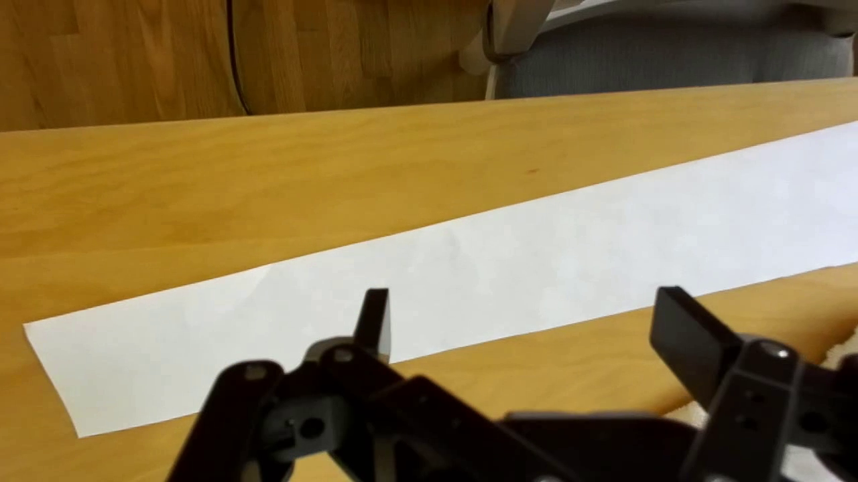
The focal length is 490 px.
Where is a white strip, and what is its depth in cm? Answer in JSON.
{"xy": [725, 221], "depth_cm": 25.4}
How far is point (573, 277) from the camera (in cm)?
26.1
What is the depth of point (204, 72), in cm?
96.0
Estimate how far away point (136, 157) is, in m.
0.25
